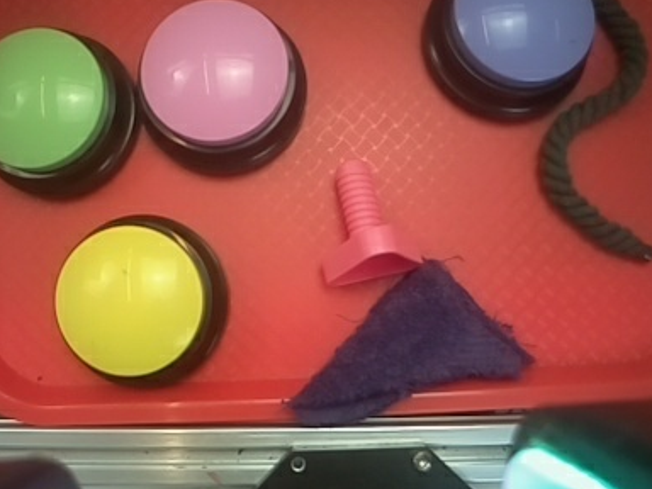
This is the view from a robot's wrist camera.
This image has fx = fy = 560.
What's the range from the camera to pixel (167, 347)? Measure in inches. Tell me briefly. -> From the lens, pixel (167, 347) is about 10.0in away.
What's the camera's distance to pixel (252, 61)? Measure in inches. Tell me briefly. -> The camera sees pixel (252, 61) at a depth of 10.5in.
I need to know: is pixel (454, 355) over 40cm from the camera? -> no
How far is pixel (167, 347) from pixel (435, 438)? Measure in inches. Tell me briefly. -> Going straight from pixel (167, 347) to pixel (435, 438) covers 5.4in.
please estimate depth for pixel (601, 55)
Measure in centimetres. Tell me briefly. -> Measured from the camera, pixel (601, 55) is 31.0cm away.
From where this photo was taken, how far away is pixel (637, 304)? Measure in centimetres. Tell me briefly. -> From the viewpoint of this photo, pixel (637, 304) is 29.6cm away.
